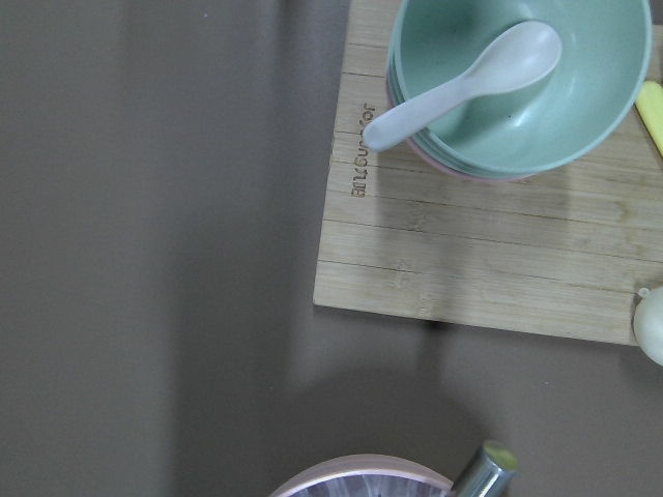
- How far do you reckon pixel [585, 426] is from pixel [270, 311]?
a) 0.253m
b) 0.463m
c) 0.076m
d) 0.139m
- a) 0.253m
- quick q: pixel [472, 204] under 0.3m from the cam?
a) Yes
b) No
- b) No
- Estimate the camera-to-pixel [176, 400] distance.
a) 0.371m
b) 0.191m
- a) 0.371m
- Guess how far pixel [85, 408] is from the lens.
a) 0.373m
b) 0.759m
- a) 0.373m
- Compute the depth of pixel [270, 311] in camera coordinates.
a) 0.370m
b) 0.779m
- a) 0.370m
